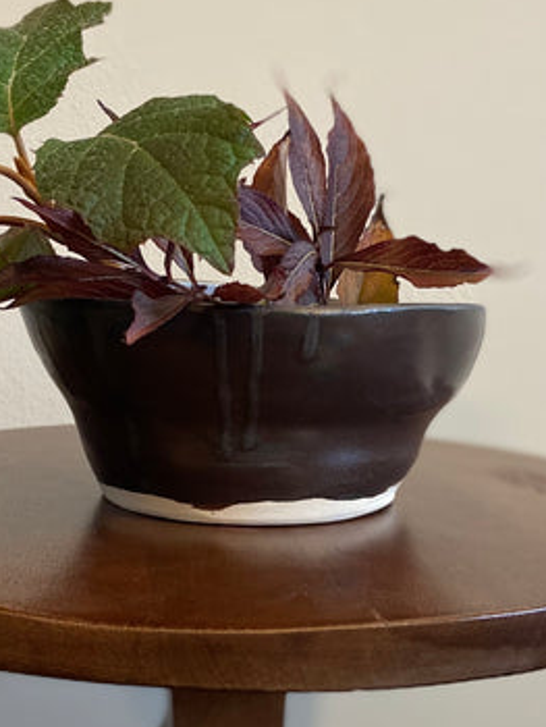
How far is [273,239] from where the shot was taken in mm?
551

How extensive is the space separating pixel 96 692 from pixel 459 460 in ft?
1.31

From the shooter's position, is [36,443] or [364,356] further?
[36,443]

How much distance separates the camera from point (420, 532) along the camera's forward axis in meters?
0.57

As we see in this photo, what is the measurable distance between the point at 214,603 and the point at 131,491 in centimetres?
15

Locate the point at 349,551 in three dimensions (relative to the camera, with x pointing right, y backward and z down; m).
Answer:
(0.03, -0.53, 0.08)

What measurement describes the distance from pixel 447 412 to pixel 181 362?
20.0 inches

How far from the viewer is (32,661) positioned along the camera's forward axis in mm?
424

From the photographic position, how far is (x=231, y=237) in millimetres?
449

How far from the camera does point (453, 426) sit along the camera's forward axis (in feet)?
3.33

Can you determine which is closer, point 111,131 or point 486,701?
point 111,131

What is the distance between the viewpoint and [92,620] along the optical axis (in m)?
0.42

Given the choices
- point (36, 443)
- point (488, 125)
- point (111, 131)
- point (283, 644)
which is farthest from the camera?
point (488, 125)

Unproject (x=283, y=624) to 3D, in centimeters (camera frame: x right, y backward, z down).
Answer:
(0, -42, 9)

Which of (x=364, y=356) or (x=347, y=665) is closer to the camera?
(x=347, y=665)

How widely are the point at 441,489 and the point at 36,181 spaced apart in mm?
307

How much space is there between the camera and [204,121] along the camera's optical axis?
1.55 feet

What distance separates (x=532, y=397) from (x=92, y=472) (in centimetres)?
46

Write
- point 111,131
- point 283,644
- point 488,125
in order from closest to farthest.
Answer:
point 283,644 → point 111,131 → point 488,125

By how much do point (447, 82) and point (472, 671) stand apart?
641 mm

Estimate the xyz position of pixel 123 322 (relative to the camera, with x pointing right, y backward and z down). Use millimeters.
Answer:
(-67, -540, -18)

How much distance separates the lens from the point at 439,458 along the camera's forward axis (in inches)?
31.2

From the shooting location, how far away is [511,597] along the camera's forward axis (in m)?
0.47
